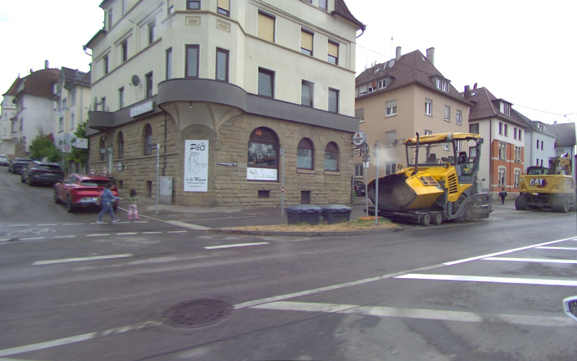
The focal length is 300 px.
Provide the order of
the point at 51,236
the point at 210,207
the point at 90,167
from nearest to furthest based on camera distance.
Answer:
the point at 51,236
the point at 210,207
the point at 90,167

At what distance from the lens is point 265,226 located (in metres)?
9.03

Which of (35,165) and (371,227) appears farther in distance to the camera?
(35,165)

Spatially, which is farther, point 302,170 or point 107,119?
point 107,119

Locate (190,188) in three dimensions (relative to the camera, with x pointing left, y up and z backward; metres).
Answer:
(5.14, -0.30, -15.23)

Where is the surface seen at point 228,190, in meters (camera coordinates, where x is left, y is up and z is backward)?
(3.28, -0.41, -15.64)

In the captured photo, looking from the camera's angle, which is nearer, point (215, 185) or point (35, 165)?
point (215, 185)

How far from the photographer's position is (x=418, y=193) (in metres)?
11.4

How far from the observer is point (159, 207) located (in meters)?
13.9

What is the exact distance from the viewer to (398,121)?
2695 cm

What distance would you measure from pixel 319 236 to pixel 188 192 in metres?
9.18

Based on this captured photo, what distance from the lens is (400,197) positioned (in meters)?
13.7

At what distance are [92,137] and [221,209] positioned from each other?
696 inches

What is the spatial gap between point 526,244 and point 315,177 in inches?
496

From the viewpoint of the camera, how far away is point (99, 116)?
68.4 ft

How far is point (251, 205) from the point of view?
16.5 m

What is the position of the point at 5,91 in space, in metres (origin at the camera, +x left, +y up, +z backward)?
(61.84, 19.07, -64.08)

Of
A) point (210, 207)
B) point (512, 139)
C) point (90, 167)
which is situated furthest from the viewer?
point (512, 139)

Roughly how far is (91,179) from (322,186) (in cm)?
1269

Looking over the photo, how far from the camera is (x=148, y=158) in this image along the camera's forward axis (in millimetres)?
17678

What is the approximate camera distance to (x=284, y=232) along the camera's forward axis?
8.64 m

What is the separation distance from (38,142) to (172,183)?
38842 millimetres

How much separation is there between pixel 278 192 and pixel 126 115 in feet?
36.9
